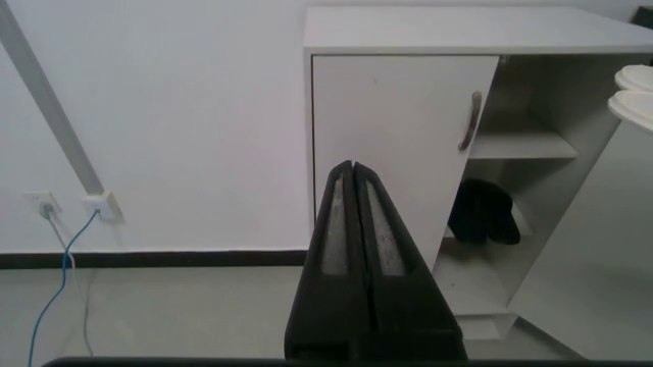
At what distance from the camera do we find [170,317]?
1.073 m

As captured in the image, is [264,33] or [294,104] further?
[294,104]

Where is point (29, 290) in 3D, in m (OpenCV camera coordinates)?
(-1.016, 0.350, 1.139)

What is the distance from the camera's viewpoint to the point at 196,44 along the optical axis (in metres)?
0.754

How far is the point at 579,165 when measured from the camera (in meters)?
0.679

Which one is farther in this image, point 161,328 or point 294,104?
point 161,328

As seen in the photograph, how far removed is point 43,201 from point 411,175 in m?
1.100

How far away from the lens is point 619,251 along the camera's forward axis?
2.160 ft

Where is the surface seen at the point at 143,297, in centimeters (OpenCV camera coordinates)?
(-61.4, 36.9, 112.5)

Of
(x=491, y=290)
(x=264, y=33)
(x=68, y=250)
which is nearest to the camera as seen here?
(x=264, y=33)

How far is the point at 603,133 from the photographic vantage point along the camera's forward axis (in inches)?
24.16

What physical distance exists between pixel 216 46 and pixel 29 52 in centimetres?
42.2

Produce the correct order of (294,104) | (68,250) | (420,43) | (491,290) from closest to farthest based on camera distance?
(420,43), (294,104), (491,290), (68,250)

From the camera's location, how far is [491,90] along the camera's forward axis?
32.88 inches

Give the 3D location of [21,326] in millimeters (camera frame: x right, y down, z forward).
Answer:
(-955, 437, 1046)

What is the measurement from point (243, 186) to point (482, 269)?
0.777 meters

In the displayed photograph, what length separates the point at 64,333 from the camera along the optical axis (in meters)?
1.032

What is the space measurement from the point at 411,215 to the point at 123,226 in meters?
0.940

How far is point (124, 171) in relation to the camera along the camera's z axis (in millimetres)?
960

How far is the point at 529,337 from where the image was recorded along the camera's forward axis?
3.409ft

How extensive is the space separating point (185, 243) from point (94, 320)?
14.17 inches

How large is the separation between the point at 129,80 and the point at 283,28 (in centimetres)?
39.4

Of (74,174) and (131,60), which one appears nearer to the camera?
(131,60)
